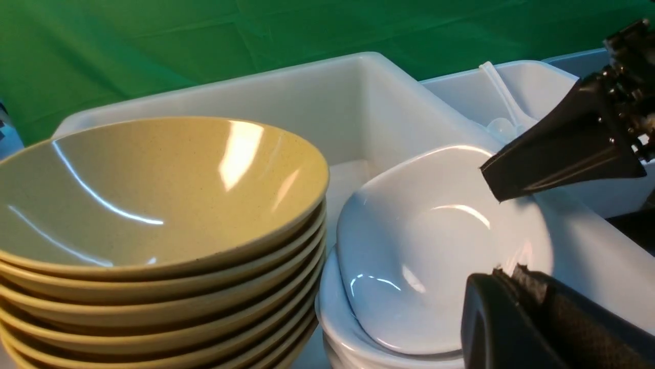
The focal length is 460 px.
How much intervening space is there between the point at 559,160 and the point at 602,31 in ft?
1.957

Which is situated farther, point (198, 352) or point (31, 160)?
point (31, 160)

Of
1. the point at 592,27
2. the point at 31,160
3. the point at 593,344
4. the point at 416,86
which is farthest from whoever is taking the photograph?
the point at 592,27

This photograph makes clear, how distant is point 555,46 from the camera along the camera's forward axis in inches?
27.62

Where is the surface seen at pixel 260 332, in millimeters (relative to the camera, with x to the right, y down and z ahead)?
(-40, 81, 265)

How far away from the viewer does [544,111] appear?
2.228ft

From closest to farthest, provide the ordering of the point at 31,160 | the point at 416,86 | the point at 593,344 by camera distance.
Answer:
the point at 593,344 → the point at 31,160 → the point at 416,86

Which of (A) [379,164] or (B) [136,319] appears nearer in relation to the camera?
(B) [136,319]

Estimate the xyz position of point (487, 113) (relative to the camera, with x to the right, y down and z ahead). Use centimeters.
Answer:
(24.8, -12.0, 72.7)

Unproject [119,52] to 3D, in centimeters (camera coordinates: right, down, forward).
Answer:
(-28.8, -19.0, 63.8)

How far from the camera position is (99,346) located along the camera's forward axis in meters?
0.239

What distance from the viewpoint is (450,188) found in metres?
0.307

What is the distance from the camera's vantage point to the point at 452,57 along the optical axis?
70.2 centimetres

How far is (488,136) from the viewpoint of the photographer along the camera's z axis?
38.2 cm

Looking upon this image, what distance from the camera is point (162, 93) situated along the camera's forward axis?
0.678 meters

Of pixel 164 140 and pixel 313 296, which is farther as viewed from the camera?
pixel 164 140

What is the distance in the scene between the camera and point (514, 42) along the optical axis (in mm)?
695

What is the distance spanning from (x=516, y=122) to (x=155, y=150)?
1.689 ft

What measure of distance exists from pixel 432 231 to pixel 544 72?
0.480 metres

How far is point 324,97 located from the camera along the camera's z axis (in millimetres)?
678

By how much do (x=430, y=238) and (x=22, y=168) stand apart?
0.991ft

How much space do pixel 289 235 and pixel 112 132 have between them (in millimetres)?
236

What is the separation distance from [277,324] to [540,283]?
200 mm
